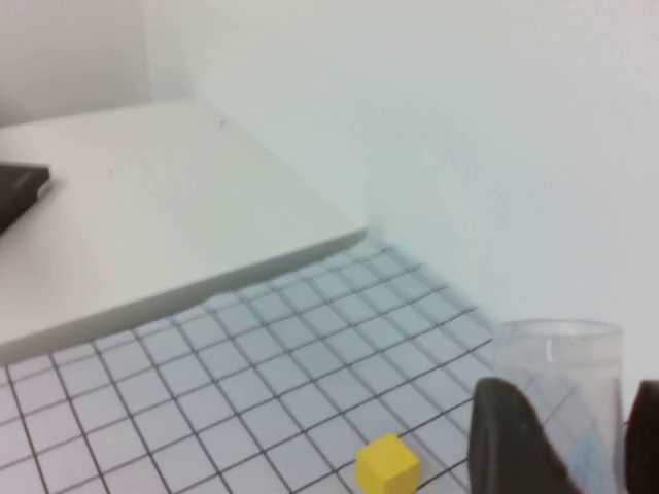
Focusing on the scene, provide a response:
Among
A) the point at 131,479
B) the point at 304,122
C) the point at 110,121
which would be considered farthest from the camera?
the point at 110,121

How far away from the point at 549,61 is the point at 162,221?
518 mm

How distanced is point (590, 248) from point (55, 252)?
601mm

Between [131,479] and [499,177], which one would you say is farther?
[499,177]

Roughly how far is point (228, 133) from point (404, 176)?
1.431 feet

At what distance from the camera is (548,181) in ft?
1.942

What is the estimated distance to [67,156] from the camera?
0.978 m

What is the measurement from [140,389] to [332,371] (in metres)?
0.184

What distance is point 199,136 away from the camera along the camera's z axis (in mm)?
1069

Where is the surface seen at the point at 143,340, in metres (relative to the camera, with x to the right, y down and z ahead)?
(-0.183, 0.088, 0.644)

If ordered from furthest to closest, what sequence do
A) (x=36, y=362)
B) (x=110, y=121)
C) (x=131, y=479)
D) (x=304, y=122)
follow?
(x=110, y=121) → (x=304, y=122) → (x=36, y=362) → (x=131, y=479)

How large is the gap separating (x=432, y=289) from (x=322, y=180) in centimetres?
26.1

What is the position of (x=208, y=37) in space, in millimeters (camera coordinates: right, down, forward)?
(-192, -373, 1070)

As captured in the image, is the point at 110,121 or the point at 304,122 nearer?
the point at 304,122

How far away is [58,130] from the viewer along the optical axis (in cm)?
106.2

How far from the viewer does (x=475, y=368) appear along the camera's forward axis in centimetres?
63.5

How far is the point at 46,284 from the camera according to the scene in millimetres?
710

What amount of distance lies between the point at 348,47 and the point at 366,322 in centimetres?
34.3

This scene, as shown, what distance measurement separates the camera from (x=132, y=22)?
1.225 metres

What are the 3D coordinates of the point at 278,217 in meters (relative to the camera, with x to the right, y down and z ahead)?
(-0.059, -0.052, 0.864)

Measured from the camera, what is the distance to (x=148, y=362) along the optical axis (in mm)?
616

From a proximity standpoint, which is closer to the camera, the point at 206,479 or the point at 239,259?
the point at 206,479

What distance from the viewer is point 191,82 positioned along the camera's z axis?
1.183 m
